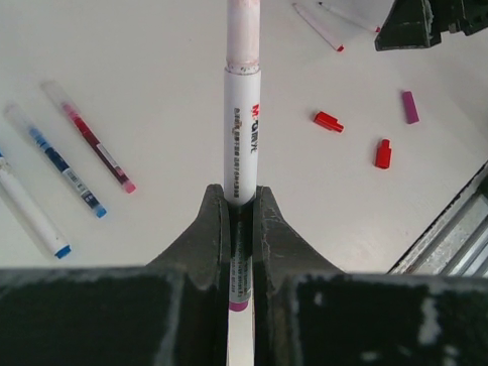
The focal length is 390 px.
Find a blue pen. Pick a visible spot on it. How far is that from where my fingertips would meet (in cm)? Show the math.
Where the fingertips would meet: pixel (240, 195), depth ≈ 14.9 cm
Blue pen: pixel (15, 114), depth ≈ 39.4 cm
Ahead = object depth − fingertip depth = 39.4 − 14.9 = 24.5 cm
Right of the fingertips ≈ -23.1 cm
Down from the fingertips ≈ -5.0 cm
Straight-line distance = √(ahead² + right² + down²) = √(24.5² + (-23.1)² + (-5.0)²) = 34.0 cm
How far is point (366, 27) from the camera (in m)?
0.507
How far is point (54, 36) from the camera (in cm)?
42.3
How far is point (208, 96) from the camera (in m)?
0.441
